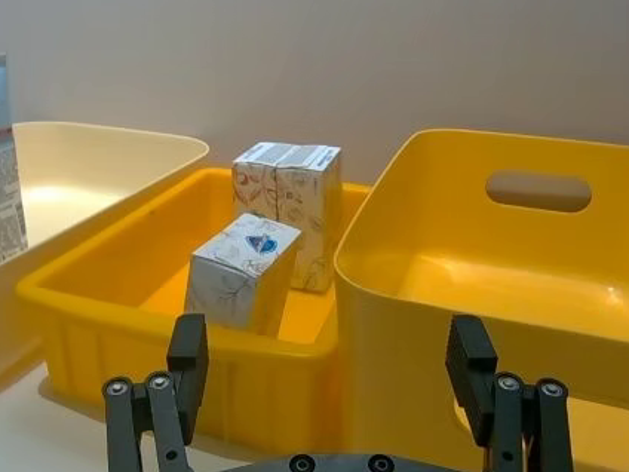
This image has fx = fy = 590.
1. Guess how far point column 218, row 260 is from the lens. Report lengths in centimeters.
27.3 cm
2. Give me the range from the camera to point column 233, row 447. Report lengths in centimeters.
30.9 cm
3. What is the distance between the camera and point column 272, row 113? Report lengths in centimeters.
54.2 cm
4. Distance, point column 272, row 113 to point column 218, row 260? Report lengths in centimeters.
29.7 cm
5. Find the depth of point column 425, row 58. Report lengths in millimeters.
479 mm
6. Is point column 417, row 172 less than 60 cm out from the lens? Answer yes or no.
yes
